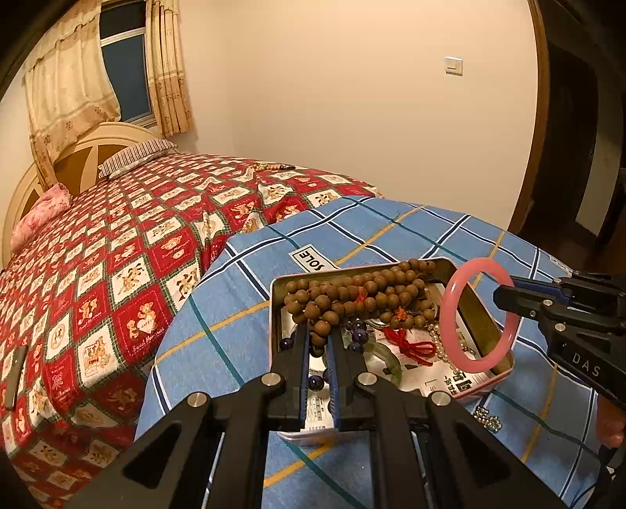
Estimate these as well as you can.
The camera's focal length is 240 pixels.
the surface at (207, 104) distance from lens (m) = 1.706
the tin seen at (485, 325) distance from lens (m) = 0.183
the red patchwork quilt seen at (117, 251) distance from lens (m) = 0.370
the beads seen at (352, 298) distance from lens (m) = 0.125
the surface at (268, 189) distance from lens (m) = 0.491
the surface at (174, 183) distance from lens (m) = 0.705
